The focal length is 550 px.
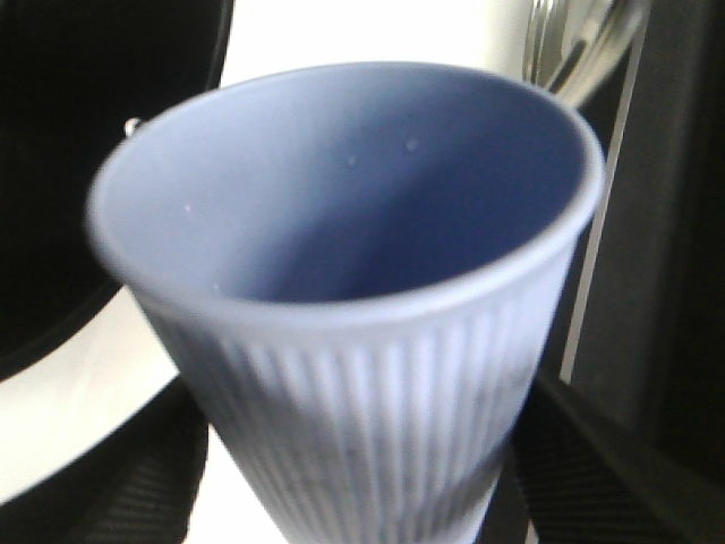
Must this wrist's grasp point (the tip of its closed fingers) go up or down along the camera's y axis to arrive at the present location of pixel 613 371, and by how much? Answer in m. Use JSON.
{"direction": "down", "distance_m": 0.036}

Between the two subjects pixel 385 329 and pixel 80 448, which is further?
pixel 80 448

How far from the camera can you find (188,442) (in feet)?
0.331

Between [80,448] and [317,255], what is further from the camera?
[80,448]

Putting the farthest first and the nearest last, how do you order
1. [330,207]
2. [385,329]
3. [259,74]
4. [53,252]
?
[259,74] → [53,252] → [330,207] → [385,329]

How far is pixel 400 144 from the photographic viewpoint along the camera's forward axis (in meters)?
0.123

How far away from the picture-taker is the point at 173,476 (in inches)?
3.73

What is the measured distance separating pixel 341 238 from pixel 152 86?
4.18 inches

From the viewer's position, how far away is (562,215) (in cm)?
7.2

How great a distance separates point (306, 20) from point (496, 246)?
0.380m

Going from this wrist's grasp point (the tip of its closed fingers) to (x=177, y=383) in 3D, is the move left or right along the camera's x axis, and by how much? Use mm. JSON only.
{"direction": "left", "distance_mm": 37}

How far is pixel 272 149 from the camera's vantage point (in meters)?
0.119

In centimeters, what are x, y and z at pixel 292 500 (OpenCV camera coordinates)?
(-1.3, 4.1, 9.5)

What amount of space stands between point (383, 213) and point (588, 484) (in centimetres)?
7.3

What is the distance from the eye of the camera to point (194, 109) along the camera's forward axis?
0.106 m

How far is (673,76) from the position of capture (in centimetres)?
35.9

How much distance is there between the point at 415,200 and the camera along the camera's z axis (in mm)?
129

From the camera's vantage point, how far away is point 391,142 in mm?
124

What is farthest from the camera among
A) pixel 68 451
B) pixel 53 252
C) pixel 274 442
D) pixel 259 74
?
pixel 259 74

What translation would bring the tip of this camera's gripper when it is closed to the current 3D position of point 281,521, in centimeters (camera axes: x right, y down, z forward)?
(-1.7, 1.9, -0.9)

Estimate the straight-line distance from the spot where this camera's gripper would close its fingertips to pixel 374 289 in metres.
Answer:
0.035

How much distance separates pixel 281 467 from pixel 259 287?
0.053 m

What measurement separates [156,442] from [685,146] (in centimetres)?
37.3

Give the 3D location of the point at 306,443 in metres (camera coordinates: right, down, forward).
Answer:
(-0.008, 0.026, 0.078)

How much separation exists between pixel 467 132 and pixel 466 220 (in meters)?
0.019

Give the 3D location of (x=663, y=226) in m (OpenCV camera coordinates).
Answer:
(0.186, -0.021, 0.351)

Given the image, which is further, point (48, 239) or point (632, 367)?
point (632, 367)
